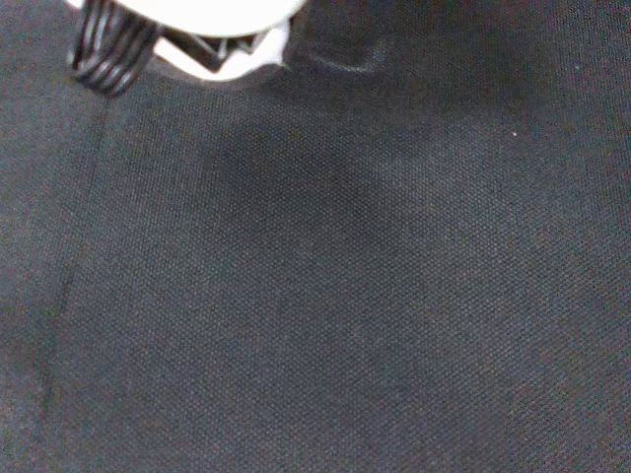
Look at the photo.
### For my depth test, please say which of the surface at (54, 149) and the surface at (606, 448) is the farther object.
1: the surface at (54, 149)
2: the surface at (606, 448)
1

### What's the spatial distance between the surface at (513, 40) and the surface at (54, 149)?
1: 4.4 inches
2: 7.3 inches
1

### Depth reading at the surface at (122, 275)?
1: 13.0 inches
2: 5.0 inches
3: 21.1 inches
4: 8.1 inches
2

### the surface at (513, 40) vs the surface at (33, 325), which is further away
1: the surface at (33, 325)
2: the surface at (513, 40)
2

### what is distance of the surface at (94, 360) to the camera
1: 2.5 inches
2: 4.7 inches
2

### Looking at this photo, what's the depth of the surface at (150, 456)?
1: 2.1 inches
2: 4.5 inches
2

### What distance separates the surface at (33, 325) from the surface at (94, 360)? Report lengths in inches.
0.6 inches

